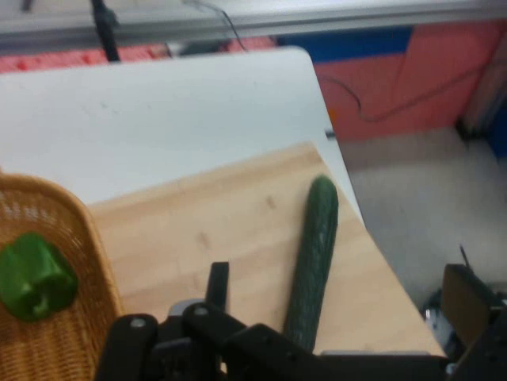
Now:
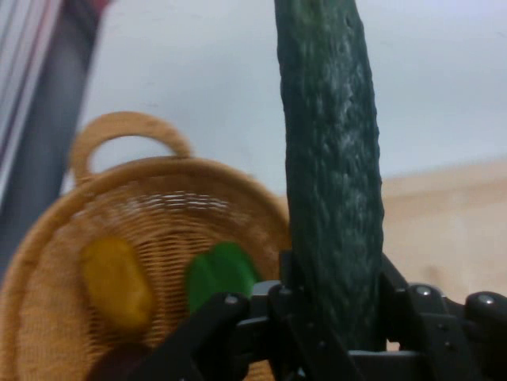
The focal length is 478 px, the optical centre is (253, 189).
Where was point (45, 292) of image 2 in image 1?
out of view
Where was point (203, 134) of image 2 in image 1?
[21, 170]
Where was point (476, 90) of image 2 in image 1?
[233, 116]
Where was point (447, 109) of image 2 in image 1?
[214, 131]
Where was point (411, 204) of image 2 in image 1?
[189, 195]
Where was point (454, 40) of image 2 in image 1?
[217, 85]
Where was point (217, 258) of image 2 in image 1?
[22, 243]
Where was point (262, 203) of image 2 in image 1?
[61, 200]
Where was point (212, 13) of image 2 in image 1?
[29, 82]
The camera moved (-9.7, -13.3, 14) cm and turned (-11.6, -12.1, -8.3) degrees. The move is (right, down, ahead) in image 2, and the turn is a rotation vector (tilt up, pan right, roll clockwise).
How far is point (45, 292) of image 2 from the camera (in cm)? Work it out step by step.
Match in image 1: out of view, so can't triangulate
Estimated depth ≈ 42.2 cm
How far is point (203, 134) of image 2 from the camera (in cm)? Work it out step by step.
Match in image 1: (21, 170)
Lens distortion: small
Corrected for the turn = (21, 170) rotated by (11.6, 12.1, 8.3) degrees = (142, 51)
Disparity in y = 51 - 134 = -83 px
Pixels from centre = 51 - 189 = -138 px
Depth = (focal length · move down - pixels from centre · move ahead) / disparity = (478 · (-13.3) - (-138) · 14) / (-83) = (-6357.4 - (-1932)) / (-83) = -4425.4 / (-83) = 53.3 cm
